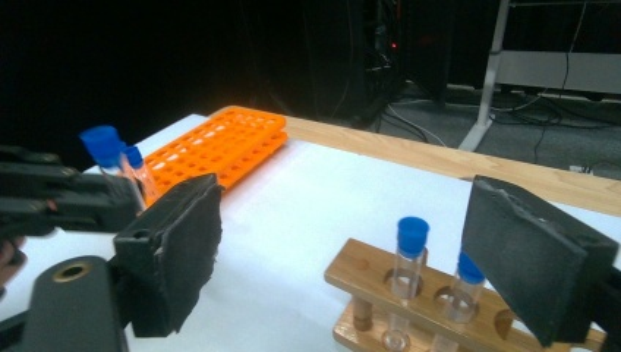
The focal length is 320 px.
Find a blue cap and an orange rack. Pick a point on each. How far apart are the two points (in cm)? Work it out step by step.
Blue cap: at (412, 226), depth ≈ 17.0 cm
Orange rack: at (227, 145), depth ≈ 43.8 cm
Offset in the image plane ≈ 18.1 cm
Depth offset = 43.8 - 17.0 = 26.8 cm
Straight-line distance = sqrt(offset in the image plane^2 + depth offset^2) = sqrt(18.1^2 + 26.8^2) = 32.3 cm
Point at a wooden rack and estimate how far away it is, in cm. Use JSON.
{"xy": [359, 270], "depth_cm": 19.8}
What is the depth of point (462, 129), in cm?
167.7
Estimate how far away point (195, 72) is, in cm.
140.8
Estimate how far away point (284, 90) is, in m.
1.695
